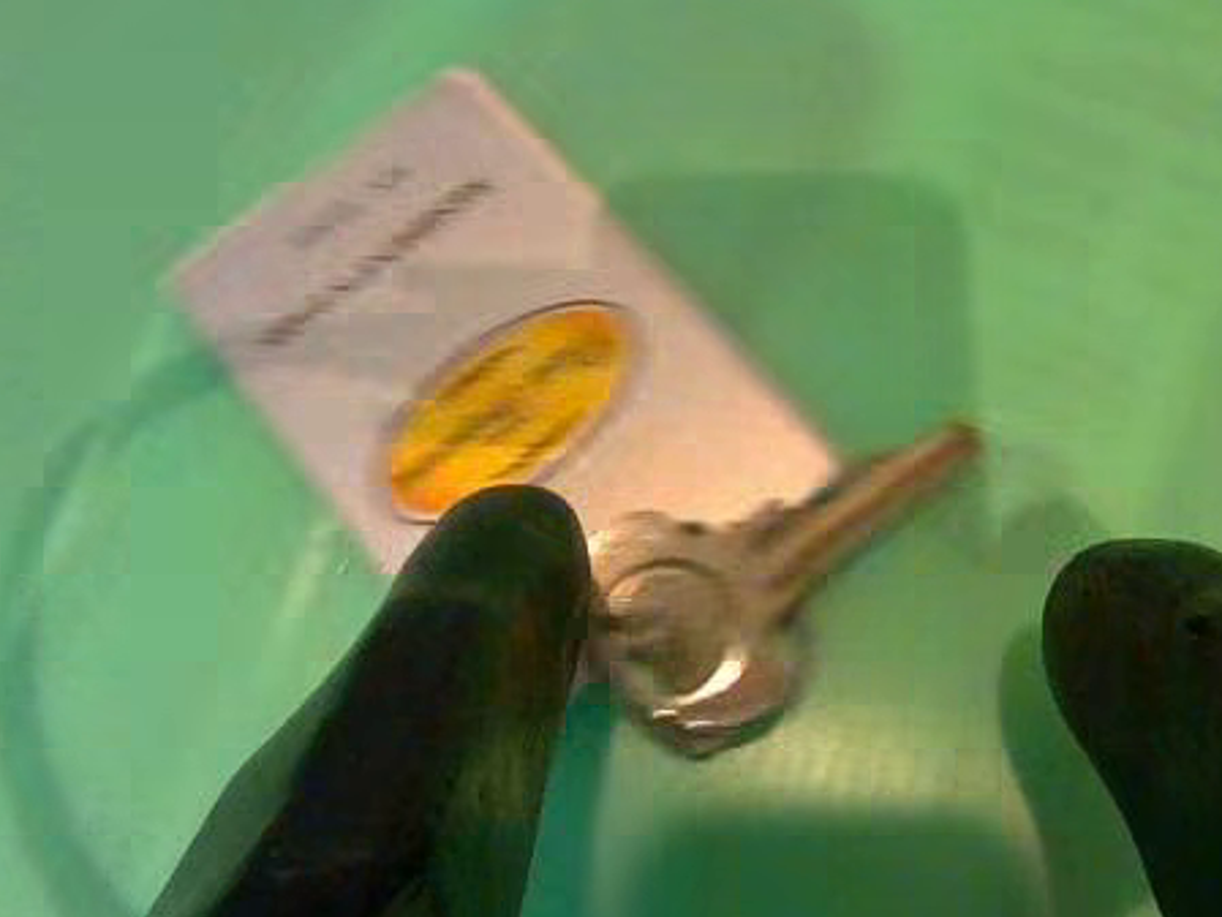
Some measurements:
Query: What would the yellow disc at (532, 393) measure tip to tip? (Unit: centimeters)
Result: Along its longest axis, the yellow disc at (532, 393) measures 3.2 centimeters.
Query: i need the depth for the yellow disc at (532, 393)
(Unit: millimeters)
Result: The depth of the yellow disc at (532, 393) is 128 millimeters.
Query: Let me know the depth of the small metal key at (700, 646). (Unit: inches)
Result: From the viewpoint of this photo, the small metal key at (700, 646) is 4.4 inches away.
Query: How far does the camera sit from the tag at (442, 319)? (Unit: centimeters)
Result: From the viewpoint of this photo, the tag at (442, 319) is 13.4 centimeters away.
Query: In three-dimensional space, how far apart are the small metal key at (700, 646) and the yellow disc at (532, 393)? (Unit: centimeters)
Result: The actual distance between the small metal key at (700, 646) and the yellow disc at (532, 393) is close to 3.8 centimeters.
